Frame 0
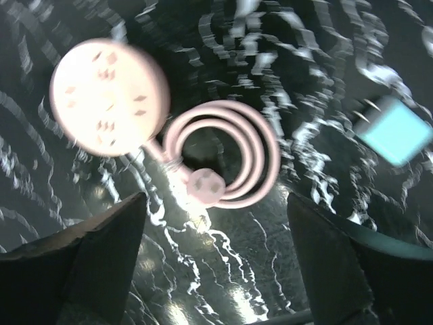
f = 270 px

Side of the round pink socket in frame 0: left.
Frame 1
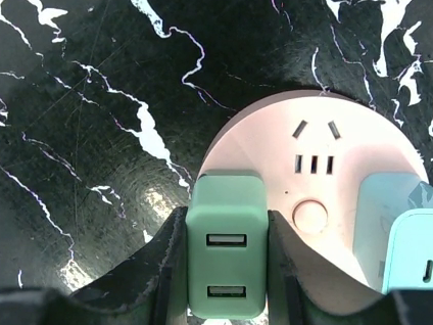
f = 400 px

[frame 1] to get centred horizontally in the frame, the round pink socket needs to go left.
